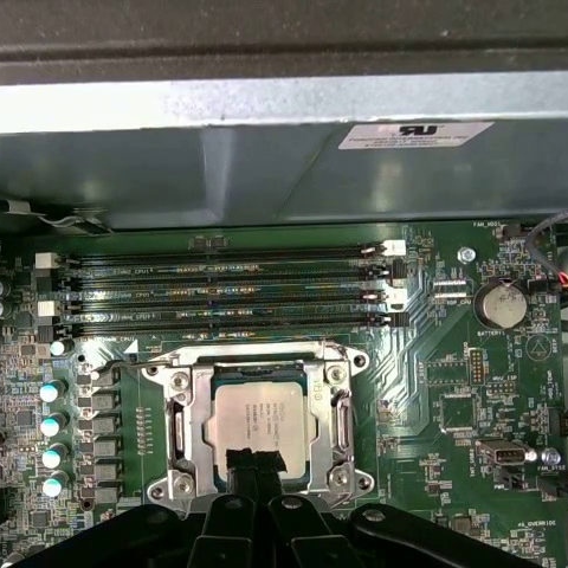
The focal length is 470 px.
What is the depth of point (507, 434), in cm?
21.5
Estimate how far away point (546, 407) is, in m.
0.21
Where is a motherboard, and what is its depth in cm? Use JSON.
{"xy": [97, 372], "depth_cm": 20.4}
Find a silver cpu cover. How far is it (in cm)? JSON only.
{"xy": [257, 413], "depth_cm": 20.4}
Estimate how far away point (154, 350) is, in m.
0.21
